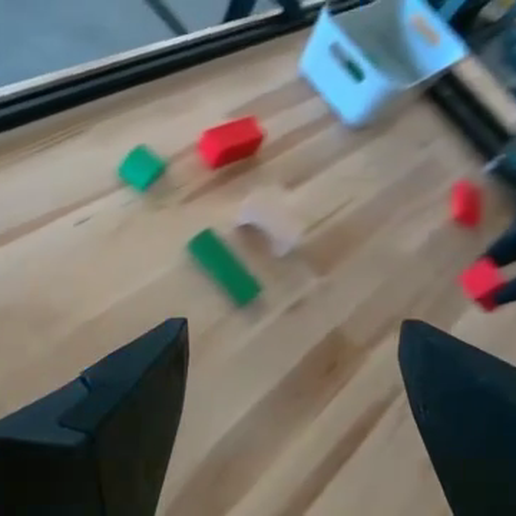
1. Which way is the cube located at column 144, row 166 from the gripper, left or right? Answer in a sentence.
To grasp the cube located at column 144, row 166, the jaws have to slide left.
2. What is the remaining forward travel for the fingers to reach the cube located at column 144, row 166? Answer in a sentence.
Only counting the approach direction, the cube located at column 144, row 166 is forward of the fingertip plane by 330 millimeters.
